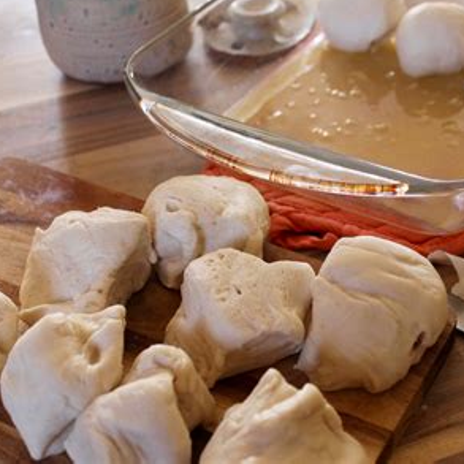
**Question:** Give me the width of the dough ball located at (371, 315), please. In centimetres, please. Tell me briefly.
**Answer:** The real width of the dough ball located at (371, 315) is roughly 6.0 centimeters.

